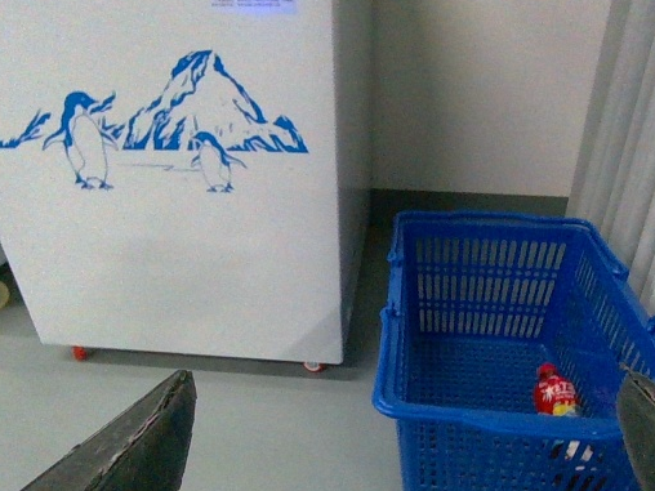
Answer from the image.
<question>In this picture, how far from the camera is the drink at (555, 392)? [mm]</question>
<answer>That's 737 mm.</answer>
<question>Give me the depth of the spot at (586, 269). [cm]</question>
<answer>That's 78.0 cm.</answer>
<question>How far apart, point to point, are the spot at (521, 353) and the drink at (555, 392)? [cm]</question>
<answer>Roughly 15.4 cm.</answer>
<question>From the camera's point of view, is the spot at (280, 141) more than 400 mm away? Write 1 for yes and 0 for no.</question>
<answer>1</answer>
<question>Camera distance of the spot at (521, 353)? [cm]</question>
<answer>I'd estimate 88.8 cm.</answer>
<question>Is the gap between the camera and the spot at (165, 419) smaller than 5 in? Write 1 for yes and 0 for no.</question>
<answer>1</answer>
